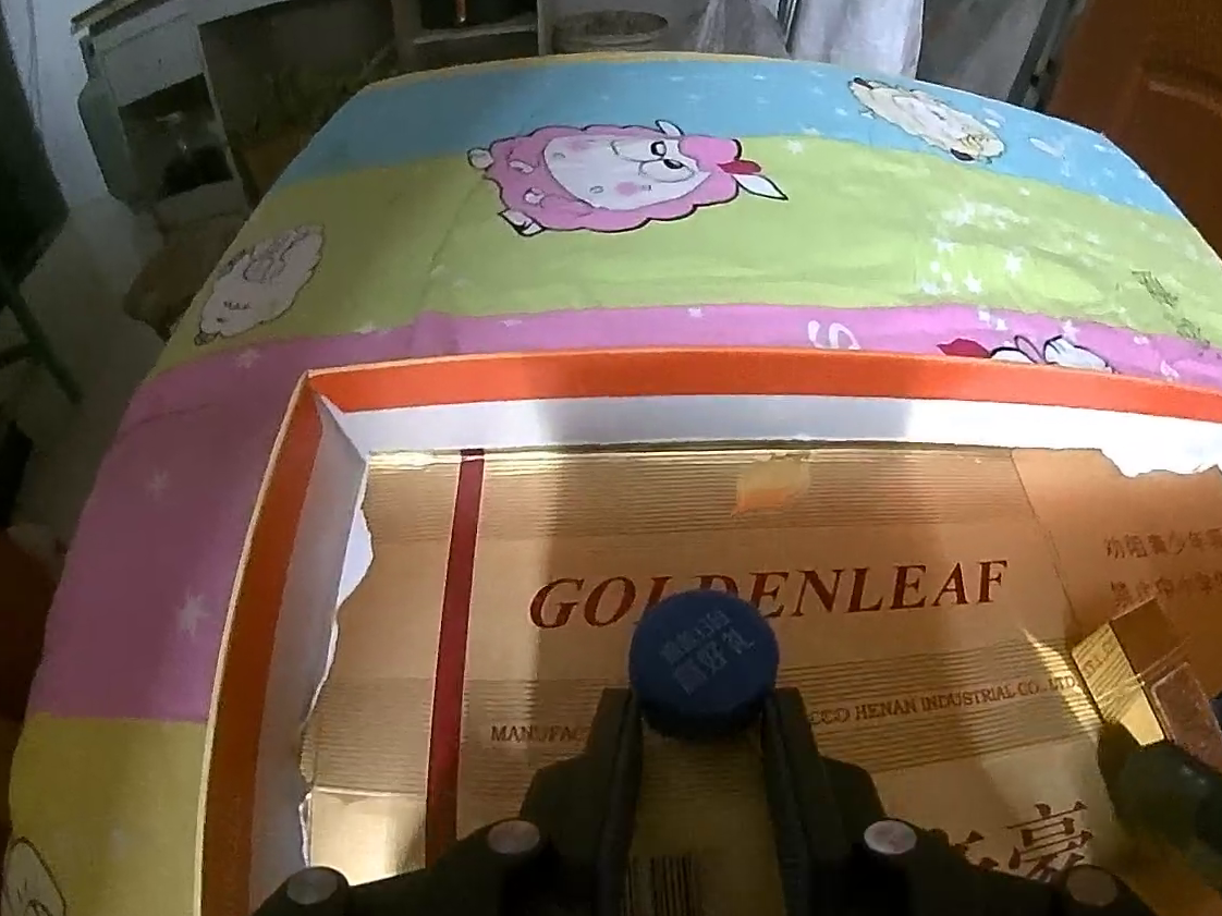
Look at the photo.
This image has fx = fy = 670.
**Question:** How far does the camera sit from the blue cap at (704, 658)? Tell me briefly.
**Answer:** Depth: 12.1 cm.

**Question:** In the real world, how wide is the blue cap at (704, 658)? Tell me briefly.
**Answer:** 2.7 cm

